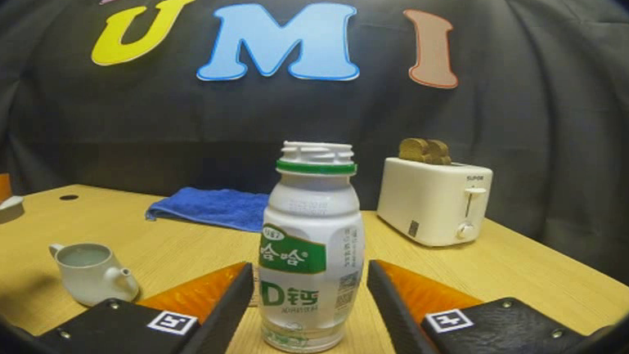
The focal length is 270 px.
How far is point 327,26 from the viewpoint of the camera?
0.566 metres

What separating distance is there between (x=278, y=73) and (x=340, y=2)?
28.6cm

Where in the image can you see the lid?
(2, 208)

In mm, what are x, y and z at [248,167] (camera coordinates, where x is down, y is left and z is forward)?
(-28, 156, 624)

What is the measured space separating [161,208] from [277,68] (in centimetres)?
43.6

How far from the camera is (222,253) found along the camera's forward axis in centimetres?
34.1

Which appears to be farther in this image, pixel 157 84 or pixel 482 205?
pixel 157 84

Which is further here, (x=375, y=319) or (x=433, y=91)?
(x=433, y=91)

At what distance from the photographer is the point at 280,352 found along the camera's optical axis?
16.0 cm

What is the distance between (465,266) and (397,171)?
0.242 m

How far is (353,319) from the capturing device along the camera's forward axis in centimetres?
21.2

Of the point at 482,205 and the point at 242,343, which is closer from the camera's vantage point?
the point at 242,343

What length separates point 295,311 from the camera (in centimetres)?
14.7

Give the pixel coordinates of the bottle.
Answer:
(310,248)

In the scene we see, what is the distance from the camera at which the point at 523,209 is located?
2.124 feet

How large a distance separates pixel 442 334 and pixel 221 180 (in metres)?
0.629

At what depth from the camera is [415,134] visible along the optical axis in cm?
61.0

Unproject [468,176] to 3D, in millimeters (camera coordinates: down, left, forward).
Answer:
(-5, -239, 370)

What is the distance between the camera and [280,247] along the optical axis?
14.2 centimetres
